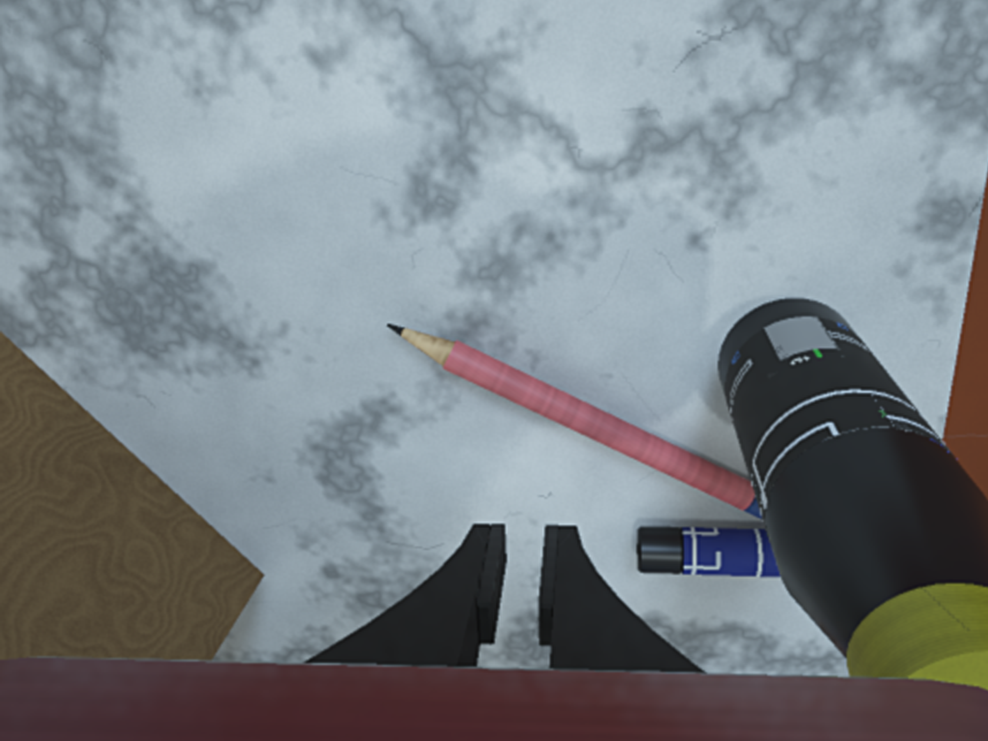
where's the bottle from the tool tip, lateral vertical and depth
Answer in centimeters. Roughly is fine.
6 centimetres to the right, then 0 centimetres up, then 1 centimetre forward
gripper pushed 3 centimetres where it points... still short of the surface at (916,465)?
no
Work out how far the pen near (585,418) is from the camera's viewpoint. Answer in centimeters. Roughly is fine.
roughly 22 centimetres
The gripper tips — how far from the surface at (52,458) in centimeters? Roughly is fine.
roughly 18 centimetres
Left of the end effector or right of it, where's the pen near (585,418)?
right
